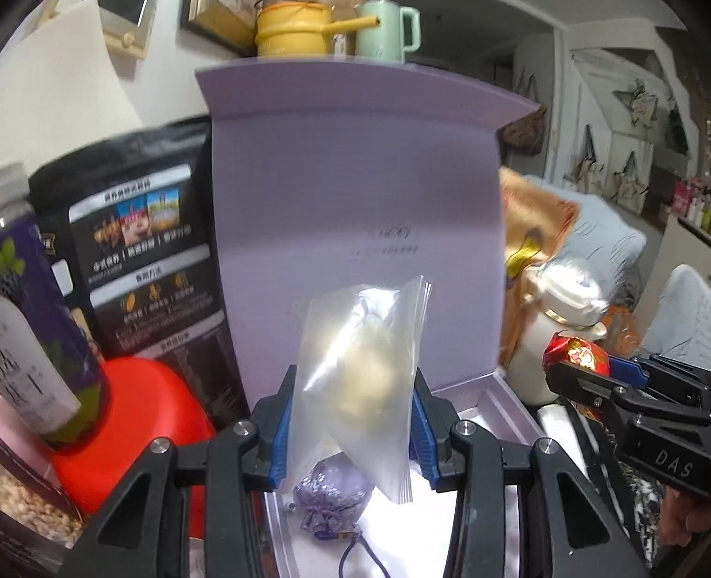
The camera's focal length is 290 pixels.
the black pouch seen at (143, 244) distance from lens: 5.4 in.
the purple drawstring pouch seen at (331, 497) depth from viewpoint: 6.6 in.
the spot at pixel (496, 109) distance to camera: 6.5 in.
viewer distance to the open lilac box seen at (506, 404): 9.0 in.
the red container seen at (132, 418) depth: 3.6 in.
